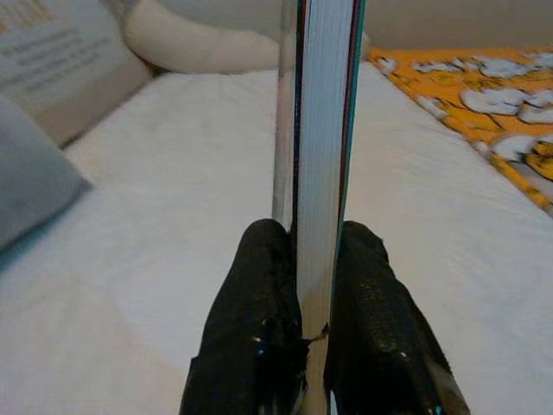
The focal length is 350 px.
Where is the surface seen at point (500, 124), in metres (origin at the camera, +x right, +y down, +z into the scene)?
(0.385, -0.137, 0.595)

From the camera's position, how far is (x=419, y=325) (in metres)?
0.062

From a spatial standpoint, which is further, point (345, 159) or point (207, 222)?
point (207, 222)

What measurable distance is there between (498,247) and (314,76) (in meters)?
0.385

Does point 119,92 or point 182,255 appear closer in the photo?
point 182,255

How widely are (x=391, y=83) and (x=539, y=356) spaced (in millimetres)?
706

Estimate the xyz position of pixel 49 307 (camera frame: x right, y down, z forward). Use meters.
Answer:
(-0.209, 0.095, 0.322)

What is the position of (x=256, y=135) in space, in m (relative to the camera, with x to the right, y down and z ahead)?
(-0.036, -0.127, 0.641)

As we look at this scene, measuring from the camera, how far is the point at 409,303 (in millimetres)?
65

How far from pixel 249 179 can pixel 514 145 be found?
1.325 ft

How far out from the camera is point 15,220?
38.8cm

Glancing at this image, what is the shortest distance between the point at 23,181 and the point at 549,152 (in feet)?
2.271

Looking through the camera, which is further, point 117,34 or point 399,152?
point 117,34

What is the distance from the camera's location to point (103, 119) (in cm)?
74.7

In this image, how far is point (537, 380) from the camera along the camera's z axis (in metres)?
0.256

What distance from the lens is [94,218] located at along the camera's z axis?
17.29 inches

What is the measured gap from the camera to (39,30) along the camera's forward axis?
0.647m

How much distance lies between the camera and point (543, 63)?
0.892 m

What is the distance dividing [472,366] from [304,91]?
28.8 centimetres

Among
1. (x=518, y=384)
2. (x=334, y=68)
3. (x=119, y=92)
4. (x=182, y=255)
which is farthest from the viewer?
(x=119, y=92)

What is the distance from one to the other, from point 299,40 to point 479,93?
31.94 inches

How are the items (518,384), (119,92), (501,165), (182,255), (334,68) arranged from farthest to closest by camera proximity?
(119,92) → (501,165) → (182,255) → (518,384) → (334,68)

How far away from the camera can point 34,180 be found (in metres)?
0.412
